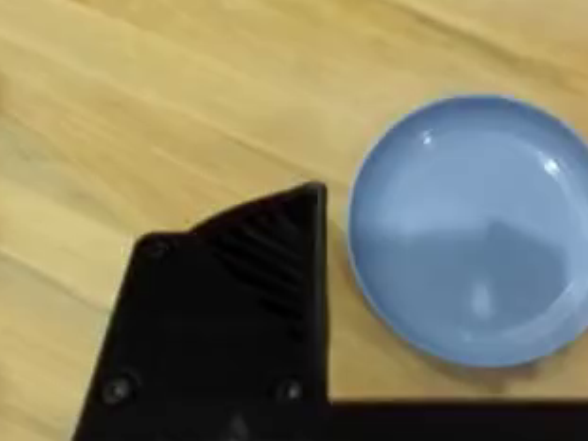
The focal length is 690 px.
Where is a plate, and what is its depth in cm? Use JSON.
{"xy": [486, 233], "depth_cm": 46.0}
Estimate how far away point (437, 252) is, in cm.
45.8
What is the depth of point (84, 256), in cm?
46.6
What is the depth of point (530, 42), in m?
0.490
